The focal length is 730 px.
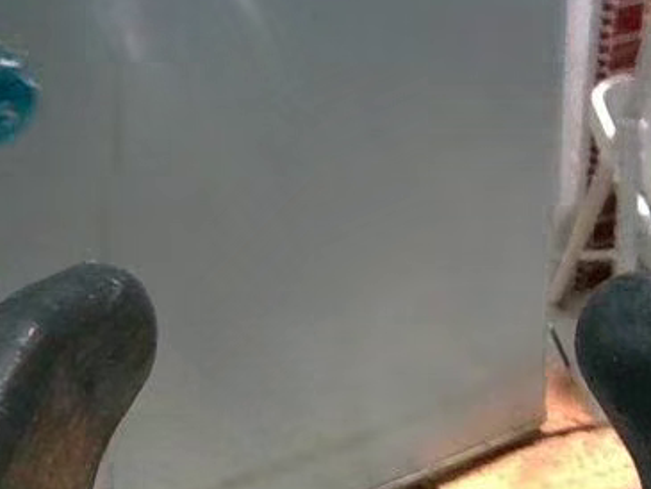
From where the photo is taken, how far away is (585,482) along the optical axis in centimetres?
77.6

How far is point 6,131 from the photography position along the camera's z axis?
17.34 inches

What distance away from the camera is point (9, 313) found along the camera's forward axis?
7.7 cm

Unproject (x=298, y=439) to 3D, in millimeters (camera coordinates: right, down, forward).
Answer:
(-25, 182, 674)

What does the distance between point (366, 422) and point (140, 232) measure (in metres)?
0.312

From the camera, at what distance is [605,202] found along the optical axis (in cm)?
96.4

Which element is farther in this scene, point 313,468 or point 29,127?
point 313,468

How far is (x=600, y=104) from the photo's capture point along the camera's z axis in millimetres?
977

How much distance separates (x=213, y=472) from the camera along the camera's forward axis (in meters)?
0.657

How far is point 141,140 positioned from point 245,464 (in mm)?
338

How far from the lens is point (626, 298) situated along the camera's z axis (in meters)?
0.095

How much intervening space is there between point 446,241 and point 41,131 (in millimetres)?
327

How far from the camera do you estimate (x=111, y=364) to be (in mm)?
91

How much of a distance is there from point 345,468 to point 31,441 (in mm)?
688

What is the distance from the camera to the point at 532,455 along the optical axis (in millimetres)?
809

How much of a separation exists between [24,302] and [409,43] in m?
0.457

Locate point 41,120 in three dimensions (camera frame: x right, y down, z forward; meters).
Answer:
(-0.174, -0.076, 0.444)

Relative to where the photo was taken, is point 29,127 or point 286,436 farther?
point 286,436

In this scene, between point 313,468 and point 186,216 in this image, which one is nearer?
point 186,216

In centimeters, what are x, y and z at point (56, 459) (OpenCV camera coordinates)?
(-2.8, 2.2, 7.4)

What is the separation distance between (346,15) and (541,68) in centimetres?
17.0
